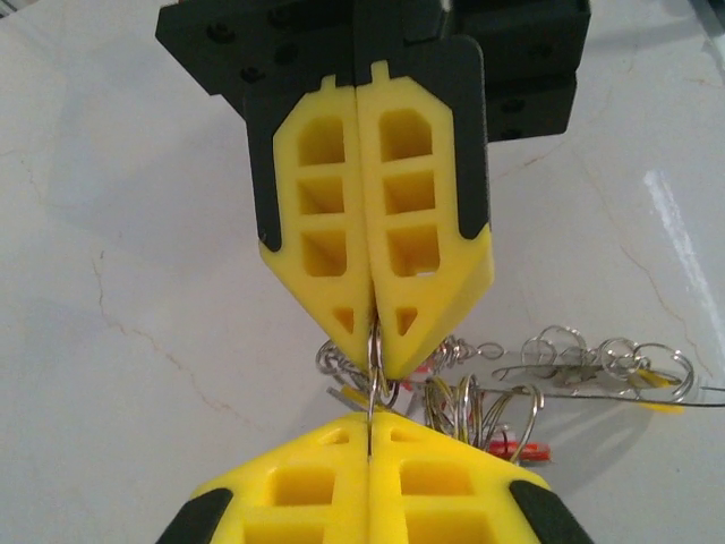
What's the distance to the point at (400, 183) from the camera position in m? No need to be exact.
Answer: It's 0.09 metres away.
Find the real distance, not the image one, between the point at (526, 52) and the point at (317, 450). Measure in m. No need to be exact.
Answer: ~0.11 metres
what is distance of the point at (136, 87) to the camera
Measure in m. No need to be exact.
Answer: It's roughly 0.45 metres from the lens.
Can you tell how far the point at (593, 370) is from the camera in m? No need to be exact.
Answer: Approximately 0.24 metres.
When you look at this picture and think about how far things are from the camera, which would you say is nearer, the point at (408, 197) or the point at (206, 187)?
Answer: The point at (408, 197), I think.
